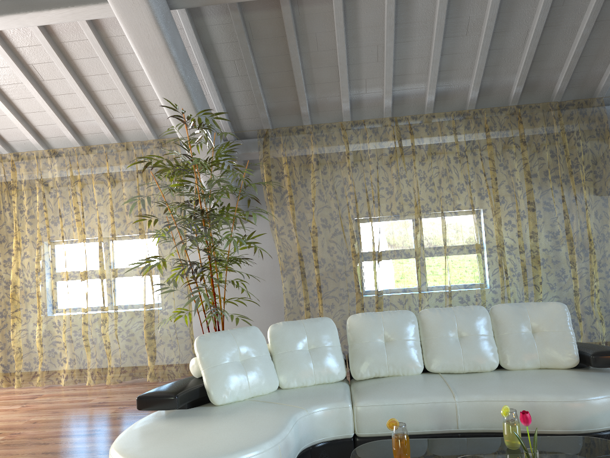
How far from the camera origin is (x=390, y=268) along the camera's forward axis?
35.2ft

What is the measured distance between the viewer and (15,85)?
5.13m

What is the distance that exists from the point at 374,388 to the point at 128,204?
11419 millimetres

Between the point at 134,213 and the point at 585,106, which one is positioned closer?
the point at 585,106

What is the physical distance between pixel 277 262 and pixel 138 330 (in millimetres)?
7984

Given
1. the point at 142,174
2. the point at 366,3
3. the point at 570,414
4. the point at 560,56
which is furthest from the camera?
the point at 142,174

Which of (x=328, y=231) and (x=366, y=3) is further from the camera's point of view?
(x=328, y=231)

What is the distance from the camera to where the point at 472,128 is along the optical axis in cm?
1028

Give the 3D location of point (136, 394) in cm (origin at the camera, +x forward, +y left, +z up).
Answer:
(507, 161, -159)

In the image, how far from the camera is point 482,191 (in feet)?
35.4

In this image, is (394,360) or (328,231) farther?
(328,231)

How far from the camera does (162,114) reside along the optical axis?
18.2ft

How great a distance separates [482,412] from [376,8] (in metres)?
3.26

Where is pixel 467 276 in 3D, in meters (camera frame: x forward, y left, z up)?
(10.60, -3.26, -0.95)

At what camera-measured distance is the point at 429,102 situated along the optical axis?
211 inches

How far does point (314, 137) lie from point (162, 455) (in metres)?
9.90

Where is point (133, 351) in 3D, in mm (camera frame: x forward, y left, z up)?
(13030, 4239, -3019)

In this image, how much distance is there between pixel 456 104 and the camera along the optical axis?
18.0ft

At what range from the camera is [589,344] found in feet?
11.2

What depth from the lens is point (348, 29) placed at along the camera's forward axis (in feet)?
15.2

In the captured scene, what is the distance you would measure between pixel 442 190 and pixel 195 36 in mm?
7493

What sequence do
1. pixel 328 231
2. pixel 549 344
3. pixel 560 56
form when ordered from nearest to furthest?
pixel 549 344, pixel 560 56, pixel 328 231

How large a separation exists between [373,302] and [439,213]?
235 cm
